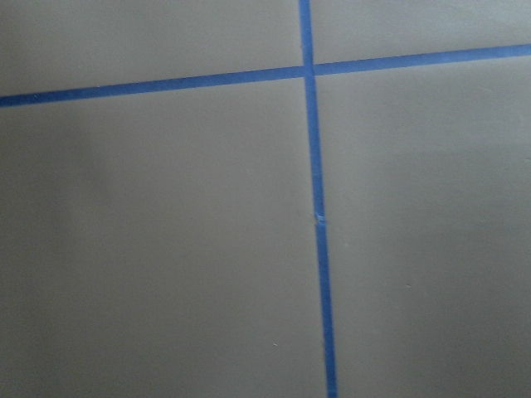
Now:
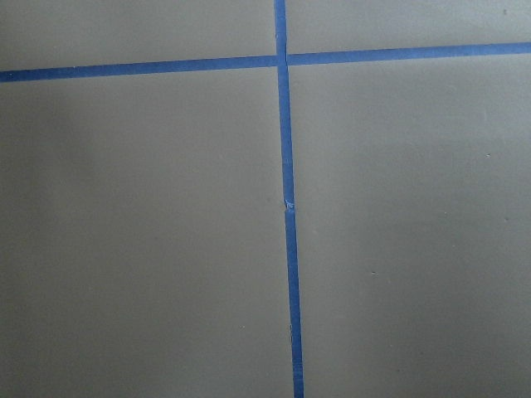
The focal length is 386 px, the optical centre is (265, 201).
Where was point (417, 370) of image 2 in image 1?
[458, 385]
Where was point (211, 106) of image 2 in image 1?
[237, 120]
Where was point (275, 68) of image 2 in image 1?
[302, 79]
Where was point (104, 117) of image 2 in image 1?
[129, 135]
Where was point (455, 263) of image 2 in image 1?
[495, 273]
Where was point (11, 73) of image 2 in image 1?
[36, 95]
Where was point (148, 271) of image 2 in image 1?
[178, 290]
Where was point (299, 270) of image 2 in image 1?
[332, 285]
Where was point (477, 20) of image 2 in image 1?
[511, 20]
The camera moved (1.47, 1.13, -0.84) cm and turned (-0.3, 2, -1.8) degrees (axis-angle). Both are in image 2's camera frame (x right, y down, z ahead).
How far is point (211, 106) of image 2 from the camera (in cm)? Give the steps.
Match in image 1: (237, 120)
Lens distortion: small
With the camera's turn undone = (237, 120) rotated by (0.3, -2, 1.8) degrees = (226, 117)
Disparity in x = 226 - 211 = 15 px
Pixels from centre = 226 - 265 = -39 px
Depth = (focal length * move right - pixels from centre * move ahead) / disparity = (386 * 1.47 - (-39) * (-0.84)) / 15 = (567.42 - 32.76) / 15 = 534.66 / 15 = 35.6 cm
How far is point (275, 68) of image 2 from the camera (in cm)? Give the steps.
Match in image 1: (302, 79)
Lens distortion: small
With the camera's turn undone = (302, 79) rotated by (0.3, -2, 1.8) degrees = (292, 78)
Disparity in x = 292 - 275 = 17 px
Pixels from centre = 292 - 265 = 27 px
Depth = (focal length * move right - pixels from centre * move ahead) / disparity = (386 * 1.47 - 27 * (-0.84)) / 17 = (567.42 - (-22.68)) / 17 = 590.1 / 17 = 34.7 cm
